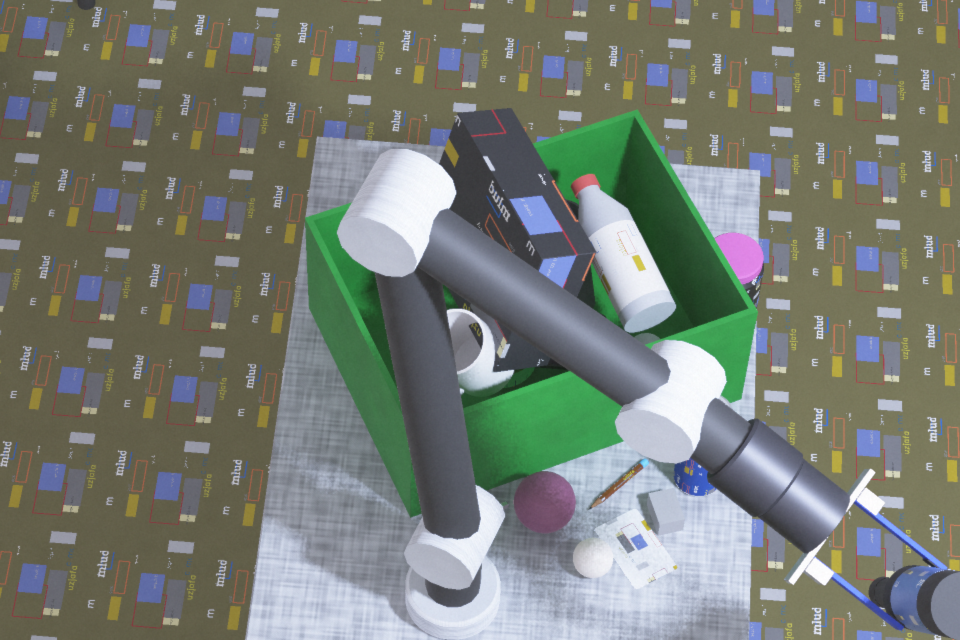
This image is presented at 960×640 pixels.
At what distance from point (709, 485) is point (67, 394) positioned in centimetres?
123.9

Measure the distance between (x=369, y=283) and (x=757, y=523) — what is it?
904 millimetres

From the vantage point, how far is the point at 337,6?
4.314 meters

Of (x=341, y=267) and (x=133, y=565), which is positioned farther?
(x=133, y=565)

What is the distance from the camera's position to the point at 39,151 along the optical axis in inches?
162.72

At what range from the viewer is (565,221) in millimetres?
2837

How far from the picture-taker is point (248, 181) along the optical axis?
4.110 meters

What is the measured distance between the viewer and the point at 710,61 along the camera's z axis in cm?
426.8

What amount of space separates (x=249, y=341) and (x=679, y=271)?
1015 millimetres

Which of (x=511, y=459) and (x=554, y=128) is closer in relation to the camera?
(x=511, y=459)

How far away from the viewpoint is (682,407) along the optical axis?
96.56 inches

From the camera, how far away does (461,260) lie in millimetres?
2389

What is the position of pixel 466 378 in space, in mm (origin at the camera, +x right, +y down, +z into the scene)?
(-14, 62, 2891)

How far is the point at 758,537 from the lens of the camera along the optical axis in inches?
148.76

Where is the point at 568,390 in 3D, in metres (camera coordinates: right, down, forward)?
(0.093, 0.074, 2.889)

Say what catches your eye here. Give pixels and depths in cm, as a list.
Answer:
- bottle [622, 258]: 295.1 cm
- ball [544, 502]: 290.7 cm

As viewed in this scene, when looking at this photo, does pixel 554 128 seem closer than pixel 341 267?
No

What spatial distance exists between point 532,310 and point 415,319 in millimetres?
118
